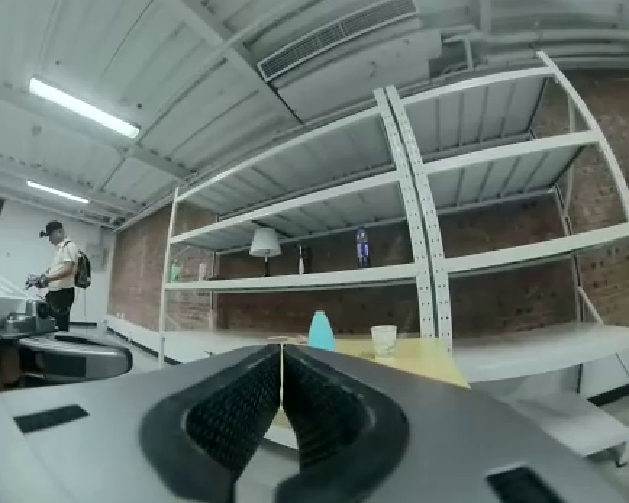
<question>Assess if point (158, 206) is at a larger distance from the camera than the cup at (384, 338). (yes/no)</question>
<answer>yes</answer>
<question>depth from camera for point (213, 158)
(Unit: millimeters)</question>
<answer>2729</answer>
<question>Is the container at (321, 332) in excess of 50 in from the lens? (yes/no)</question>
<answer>no</answer>
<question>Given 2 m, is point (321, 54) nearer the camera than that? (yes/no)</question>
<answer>yes</answer>
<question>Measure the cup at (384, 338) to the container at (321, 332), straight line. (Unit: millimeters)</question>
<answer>174</answer>
